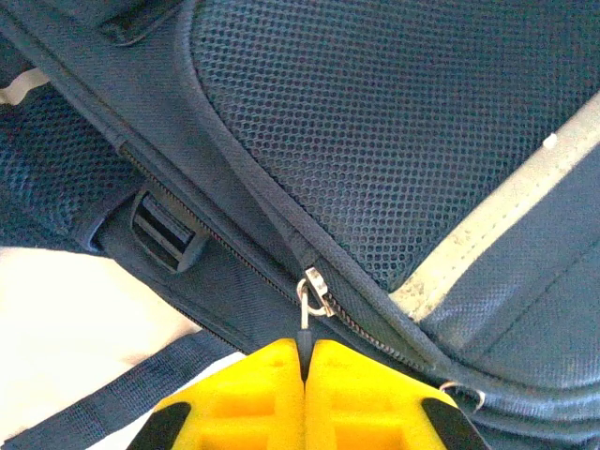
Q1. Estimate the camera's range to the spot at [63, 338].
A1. That's 19.7 cm.

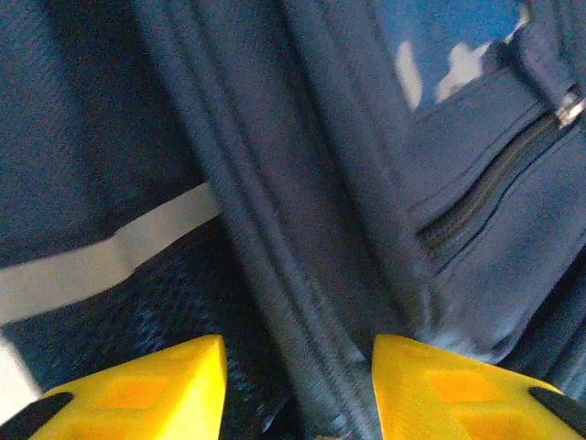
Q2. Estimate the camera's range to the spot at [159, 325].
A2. That's 9.2 cm.

